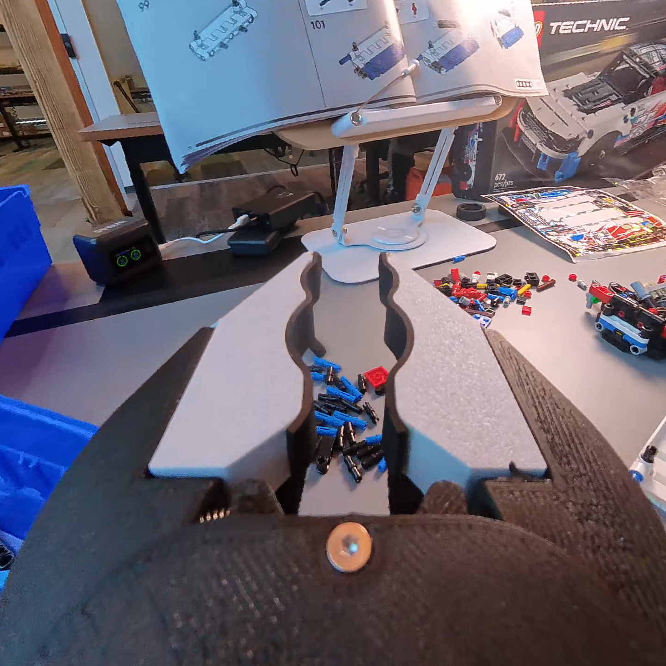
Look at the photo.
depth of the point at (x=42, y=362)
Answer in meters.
0.345 meters from the camera.
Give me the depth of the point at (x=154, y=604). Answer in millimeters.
Roughly 50 millimeters.
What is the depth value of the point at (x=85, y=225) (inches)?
Around 105.8 inches.
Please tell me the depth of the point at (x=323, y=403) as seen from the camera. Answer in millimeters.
Estimated at 271 millimeters.
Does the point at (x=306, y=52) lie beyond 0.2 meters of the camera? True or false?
True
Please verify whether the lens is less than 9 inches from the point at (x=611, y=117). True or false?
False
